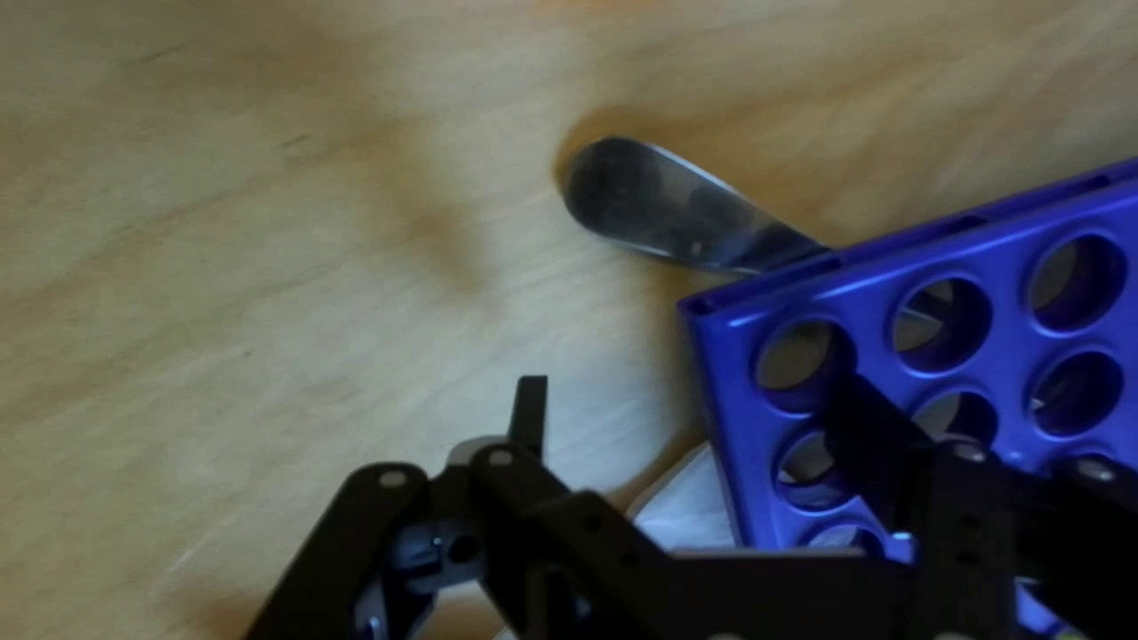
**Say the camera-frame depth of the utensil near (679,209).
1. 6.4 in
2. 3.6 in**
1

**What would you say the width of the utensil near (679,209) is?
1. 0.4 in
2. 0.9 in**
2

